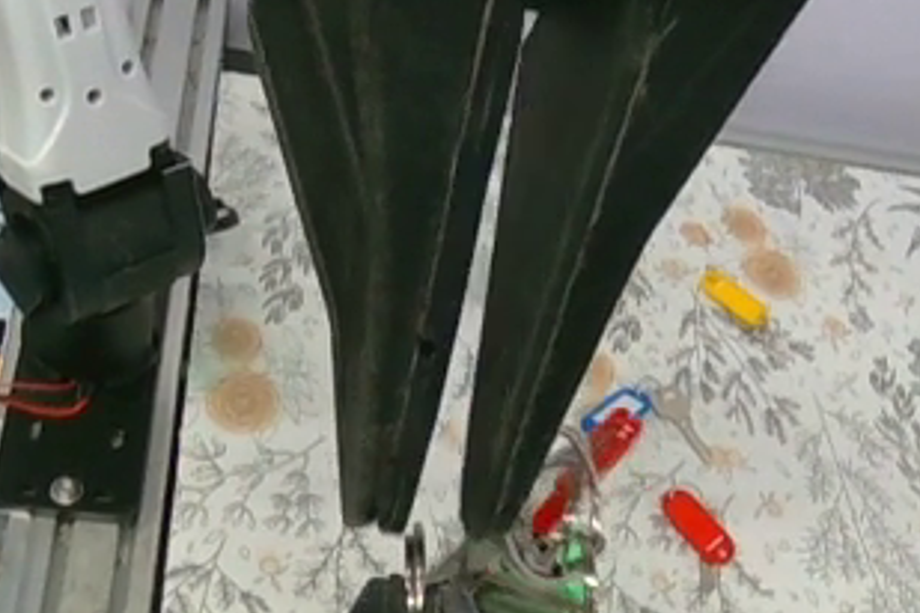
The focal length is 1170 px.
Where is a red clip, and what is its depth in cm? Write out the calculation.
Location: (689, 516)
Edges: (666, 493), (732, 559)
Span in the image = sqrt((732 - 666)**2 + (559 - 493)**2) = 93 px
True span ~ 4.8 cm
Depth = focal length * true span / span in the image = 1170 * 4.8 / 93 = 60.4 cm
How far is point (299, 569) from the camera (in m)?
0.57
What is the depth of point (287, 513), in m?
0.58
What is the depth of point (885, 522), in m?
0.66
